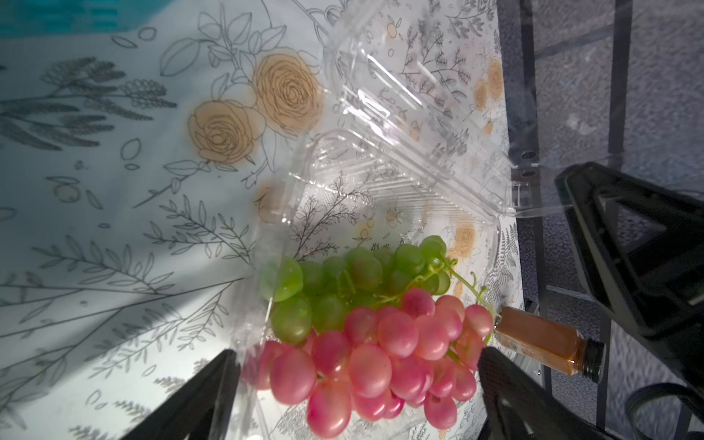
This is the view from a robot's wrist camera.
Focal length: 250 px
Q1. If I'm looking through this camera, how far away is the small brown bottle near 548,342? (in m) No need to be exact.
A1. 0.30 metres or so.

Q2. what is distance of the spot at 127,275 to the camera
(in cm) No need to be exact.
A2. The camera is 10 centimetres from the spot at 127,275.

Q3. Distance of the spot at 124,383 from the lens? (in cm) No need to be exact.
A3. Close to 10 centimetres.

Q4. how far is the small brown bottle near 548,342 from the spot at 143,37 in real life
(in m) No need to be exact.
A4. It comes to 0.43 metres.

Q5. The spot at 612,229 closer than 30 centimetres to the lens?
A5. yes

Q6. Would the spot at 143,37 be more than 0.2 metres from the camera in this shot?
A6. no

